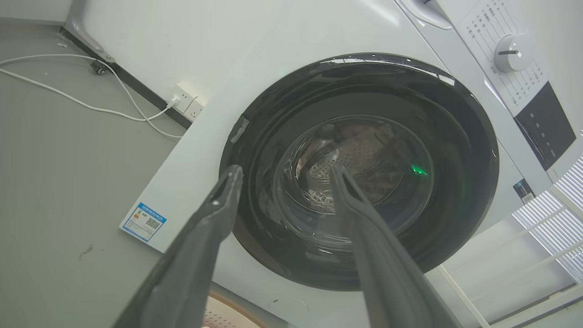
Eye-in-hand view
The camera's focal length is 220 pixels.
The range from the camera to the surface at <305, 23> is 317 mm.
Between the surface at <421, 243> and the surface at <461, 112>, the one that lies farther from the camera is the surface at <421, 243>.
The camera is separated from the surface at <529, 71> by 385 mm.
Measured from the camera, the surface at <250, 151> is 389 mm away.
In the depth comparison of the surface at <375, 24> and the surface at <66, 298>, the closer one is the surface at <375, 24>.
